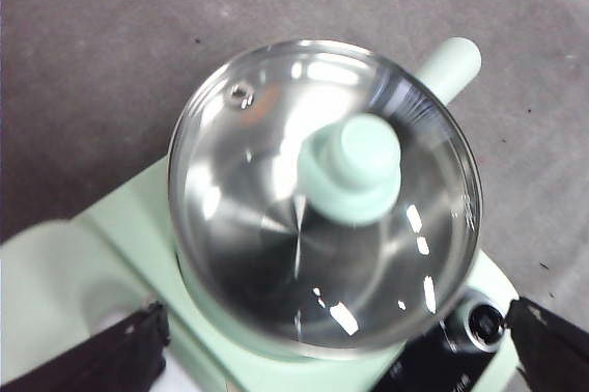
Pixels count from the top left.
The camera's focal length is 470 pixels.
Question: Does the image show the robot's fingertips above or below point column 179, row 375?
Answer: above

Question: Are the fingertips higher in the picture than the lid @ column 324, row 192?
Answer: no

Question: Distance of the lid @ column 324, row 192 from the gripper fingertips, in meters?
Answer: 0.084 m

